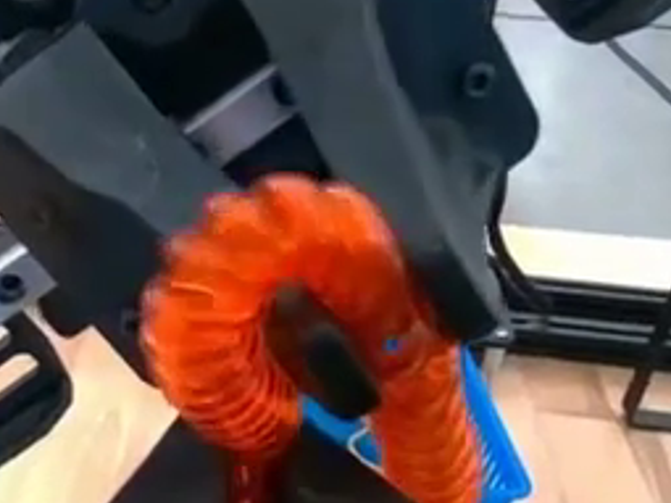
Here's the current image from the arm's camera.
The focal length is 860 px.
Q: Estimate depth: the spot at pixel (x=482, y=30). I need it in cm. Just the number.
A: 14.2
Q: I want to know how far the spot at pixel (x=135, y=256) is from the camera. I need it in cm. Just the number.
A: 12.8
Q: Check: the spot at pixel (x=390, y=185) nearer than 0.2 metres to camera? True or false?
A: true
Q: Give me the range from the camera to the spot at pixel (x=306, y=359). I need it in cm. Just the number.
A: 8.6
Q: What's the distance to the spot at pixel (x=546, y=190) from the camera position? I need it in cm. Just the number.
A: 283.8
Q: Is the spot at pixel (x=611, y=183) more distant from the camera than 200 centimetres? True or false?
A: true
